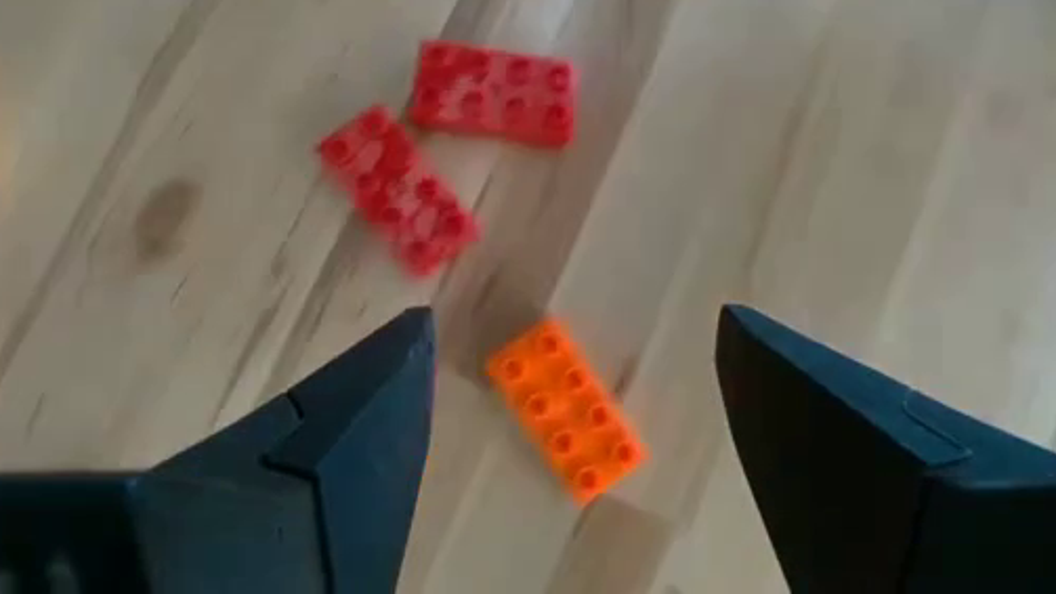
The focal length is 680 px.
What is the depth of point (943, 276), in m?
0.294
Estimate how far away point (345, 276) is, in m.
0.268
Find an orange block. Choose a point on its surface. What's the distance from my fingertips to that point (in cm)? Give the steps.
Where the fingertips would meet: pixel (583, 334), depth ≈ 10.9 cm
Orange block: pixel (565, 406), depth ≈ 25.1 cm
Ahead = object depth − fingertip depth = 25.1 − 10.9 = 14.2 cm
Right of the fingertips ≈ 0.7 cm
Down from the fingertips ≈ 5.1 cm
Straight-line distance = √(ahead² + right² + down²) = √(14.2² + 0.7² + 5.1²) = 15.1 cm
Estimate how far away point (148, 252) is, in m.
0.261
